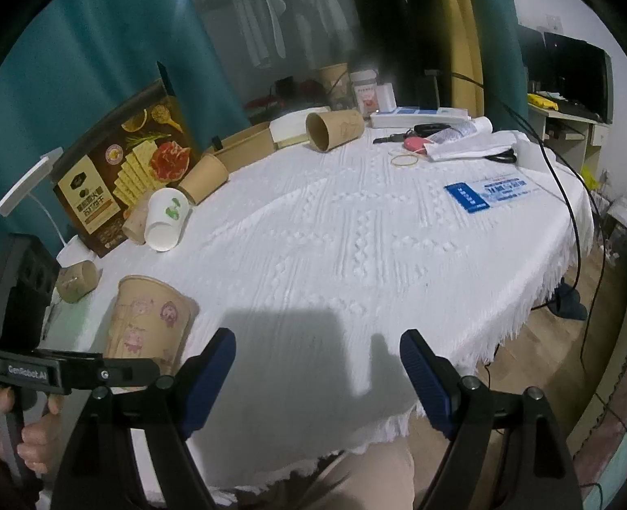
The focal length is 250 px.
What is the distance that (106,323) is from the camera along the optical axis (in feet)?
0.834

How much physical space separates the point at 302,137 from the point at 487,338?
1.560ft

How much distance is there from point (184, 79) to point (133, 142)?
18.8cm

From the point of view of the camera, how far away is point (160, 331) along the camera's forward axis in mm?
161

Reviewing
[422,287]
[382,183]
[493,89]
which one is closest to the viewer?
[422,287]

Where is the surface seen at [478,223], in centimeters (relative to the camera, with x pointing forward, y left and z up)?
(19.6, -15.3, 3.1)

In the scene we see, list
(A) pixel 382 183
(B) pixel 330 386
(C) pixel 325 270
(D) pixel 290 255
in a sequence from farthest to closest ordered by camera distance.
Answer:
(A) pixel 382 183 → (D) pixel 290 255 → (C) pixel 325 270 → (B) pixel 330 386

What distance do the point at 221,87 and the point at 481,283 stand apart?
58.8 cm

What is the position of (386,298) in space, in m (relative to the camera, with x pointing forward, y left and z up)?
(0.175, -0.053, -0.031)

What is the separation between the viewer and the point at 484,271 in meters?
0.162

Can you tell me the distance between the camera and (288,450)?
116mm

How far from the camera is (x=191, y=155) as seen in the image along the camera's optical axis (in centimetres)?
42.7

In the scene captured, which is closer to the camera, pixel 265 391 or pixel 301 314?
pixel 265 391

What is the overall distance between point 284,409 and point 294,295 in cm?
9.2

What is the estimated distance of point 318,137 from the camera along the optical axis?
41.8cm

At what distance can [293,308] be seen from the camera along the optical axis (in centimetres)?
19.3

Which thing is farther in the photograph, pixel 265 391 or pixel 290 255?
pixel 290 255

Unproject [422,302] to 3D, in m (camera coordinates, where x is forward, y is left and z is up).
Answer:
(0.163, -0.077, -0.033)

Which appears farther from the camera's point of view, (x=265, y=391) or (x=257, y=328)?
(x=257, y=328)

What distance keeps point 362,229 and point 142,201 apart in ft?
1.313

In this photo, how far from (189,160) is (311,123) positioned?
9.76 inches

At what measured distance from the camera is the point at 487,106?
0.635 metres

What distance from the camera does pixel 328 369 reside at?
0.149 meters
